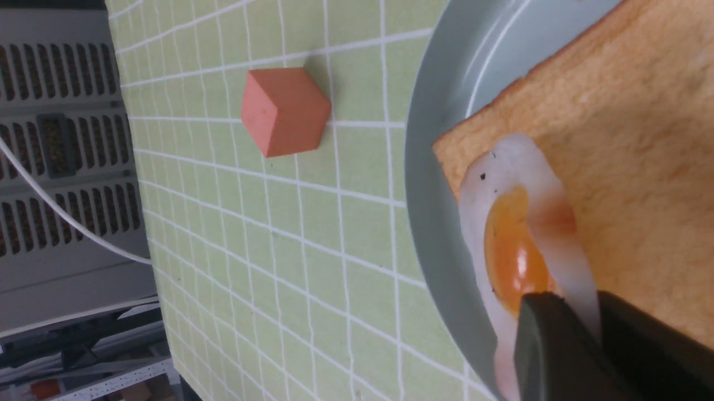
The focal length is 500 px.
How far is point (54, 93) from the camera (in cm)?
73.2
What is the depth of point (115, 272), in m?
0.81
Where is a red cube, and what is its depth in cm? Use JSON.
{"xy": [285, 111], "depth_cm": 27.1}
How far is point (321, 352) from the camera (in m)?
0.36
